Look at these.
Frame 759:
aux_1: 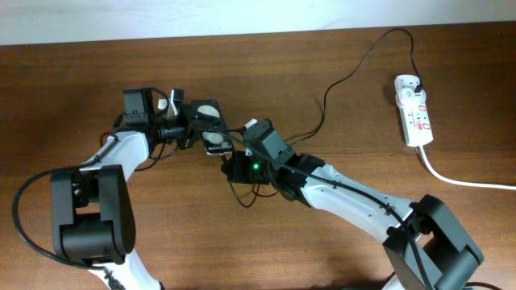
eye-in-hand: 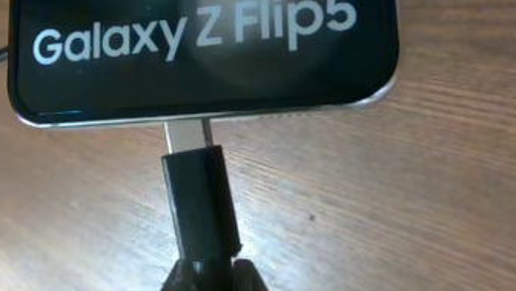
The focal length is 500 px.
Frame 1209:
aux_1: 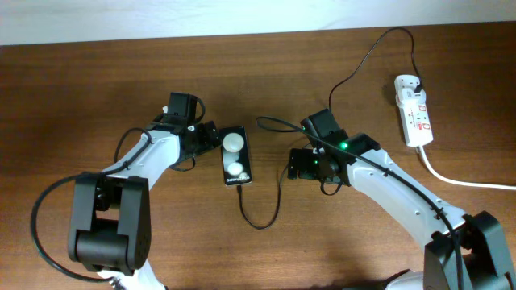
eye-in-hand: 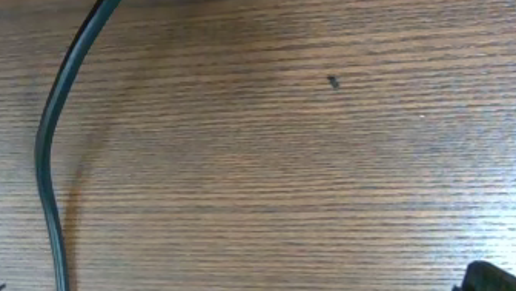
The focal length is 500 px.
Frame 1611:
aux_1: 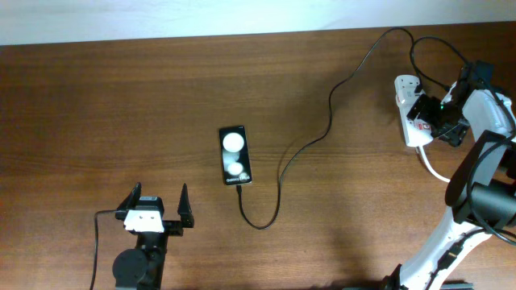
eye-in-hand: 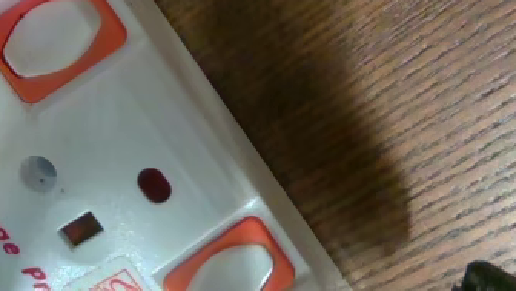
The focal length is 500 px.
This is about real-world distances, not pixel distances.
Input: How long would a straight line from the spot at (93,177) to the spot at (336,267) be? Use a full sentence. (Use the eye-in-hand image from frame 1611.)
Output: Taking depth into account, the spot at (93,177) and the spot at (336,267) are 6.0 centimeters apart.
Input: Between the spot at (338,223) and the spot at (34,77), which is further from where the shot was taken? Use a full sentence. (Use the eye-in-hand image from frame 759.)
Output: Out of the spot at (34,77) and the spot at (338,223), the one further from the camera is the spot at (338,223).
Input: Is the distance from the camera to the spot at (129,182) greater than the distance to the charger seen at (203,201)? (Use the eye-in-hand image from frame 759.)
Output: Yes
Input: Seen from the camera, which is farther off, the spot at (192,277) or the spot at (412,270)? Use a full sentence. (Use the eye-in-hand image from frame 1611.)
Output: Given the spot at (192,277) and the spot at (412,270), the farther one from the lens is the spot at (412,270).
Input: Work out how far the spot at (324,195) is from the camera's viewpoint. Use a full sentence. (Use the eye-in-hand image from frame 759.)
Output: The z-distance from the camera to the spot at (324,195) is 20.4 centimeters.
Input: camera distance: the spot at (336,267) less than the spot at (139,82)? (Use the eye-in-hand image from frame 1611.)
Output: No
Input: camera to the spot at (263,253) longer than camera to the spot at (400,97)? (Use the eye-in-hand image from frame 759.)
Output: Yes
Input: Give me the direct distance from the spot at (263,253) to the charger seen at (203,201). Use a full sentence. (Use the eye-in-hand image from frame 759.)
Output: The spot at (263,253) and the charger seen at (203,201) sit about 13.6 centimeters from each other.
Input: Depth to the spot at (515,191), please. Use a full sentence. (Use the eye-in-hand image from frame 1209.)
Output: The camera depth at the spot at (515,191) is 16.0 centimeters.
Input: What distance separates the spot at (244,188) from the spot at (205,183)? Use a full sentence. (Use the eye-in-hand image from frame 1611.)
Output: Measured point to point, the spot at (244,188) and the spot at (205,183) are 0.8 centimeters apart.
